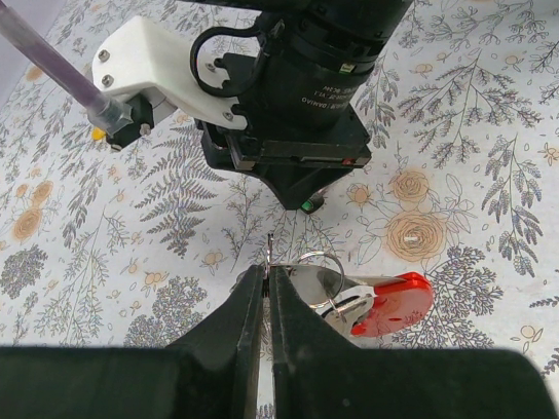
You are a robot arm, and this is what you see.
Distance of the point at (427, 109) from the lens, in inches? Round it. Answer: About 13 inches
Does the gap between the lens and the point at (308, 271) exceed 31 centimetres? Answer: Nope
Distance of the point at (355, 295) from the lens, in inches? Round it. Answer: About 6 inches
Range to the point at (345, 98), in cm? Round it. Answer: About 21 centimetres
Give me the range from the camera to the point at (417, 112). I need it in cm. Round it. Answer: About 33 centimetres
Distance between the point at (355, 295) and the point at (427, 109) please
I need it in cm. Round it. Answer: About 23 centimetres
